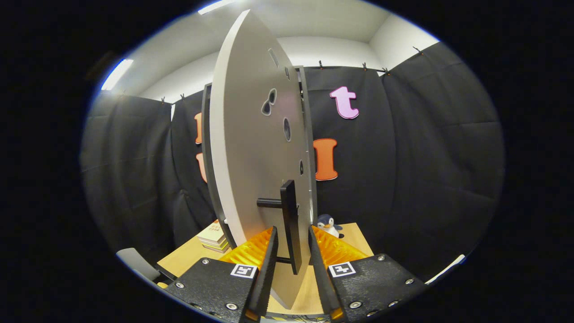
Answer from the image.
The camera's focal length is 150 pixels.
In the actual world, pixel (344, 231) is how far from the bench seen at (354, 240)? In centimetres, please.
About 11.4 centimeters apart.

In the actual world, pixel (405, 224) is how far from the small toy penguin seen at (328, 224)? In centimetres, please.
About 60.2 centimeters apart.

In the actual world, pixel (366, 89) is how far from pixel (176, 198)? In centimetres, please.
About 160.9 centimeters apart.

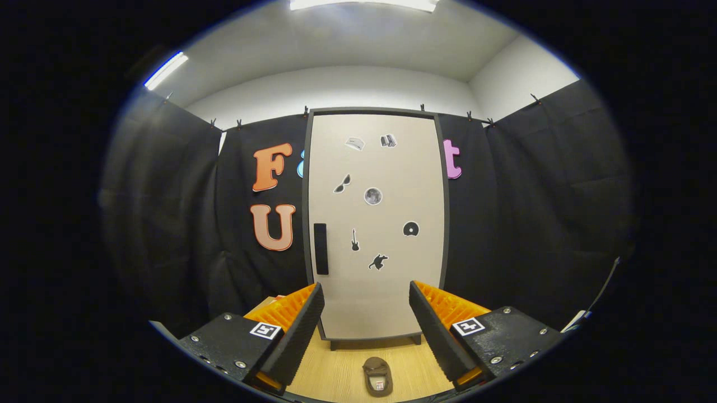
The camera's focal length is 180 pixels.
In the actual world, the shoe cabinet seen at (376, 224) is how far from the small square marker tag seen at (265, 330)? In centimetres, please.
About 37.2 centimeters apart.

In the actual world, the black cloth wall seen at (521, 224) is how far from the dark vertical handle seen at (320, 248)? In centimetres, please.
About 103.8 centimeters apart.

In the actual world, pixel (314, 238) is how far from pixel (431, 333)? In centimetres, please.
About 35.9 centimeters apart.

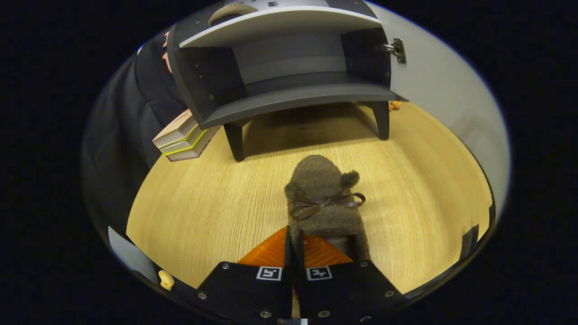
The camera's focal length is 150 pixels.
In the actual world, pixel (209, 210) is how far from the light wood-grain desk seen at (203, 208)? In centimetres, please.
About 1.9 centimeters apart.

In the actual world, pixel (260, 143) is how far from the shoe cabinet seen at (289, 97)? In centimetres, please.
About 15.7 centimeters apart.

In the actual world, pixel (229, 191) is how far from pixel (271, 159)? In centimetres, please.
About 10.8 centimeters apart.

